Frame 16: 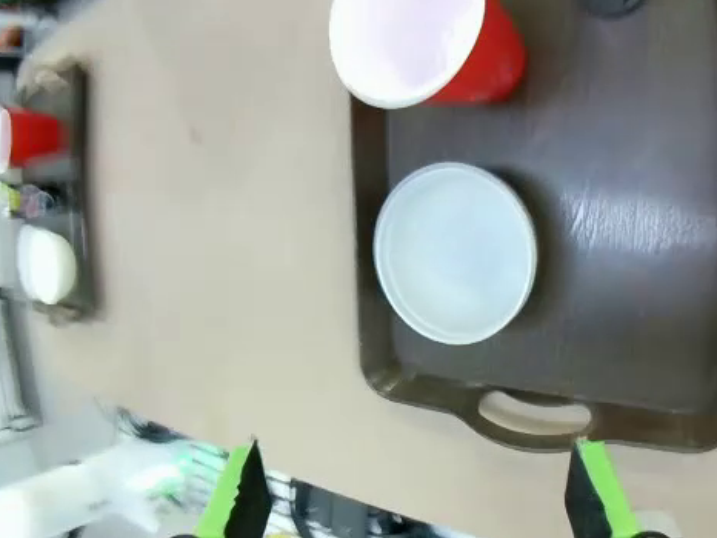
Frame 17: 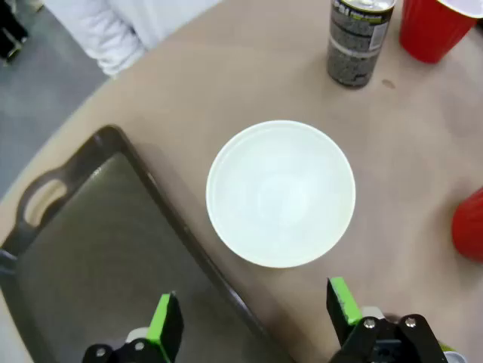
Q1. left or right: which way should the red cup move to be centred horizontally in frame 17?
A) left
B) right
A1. A

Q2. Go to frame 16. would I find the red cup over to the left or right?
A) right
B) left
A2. B

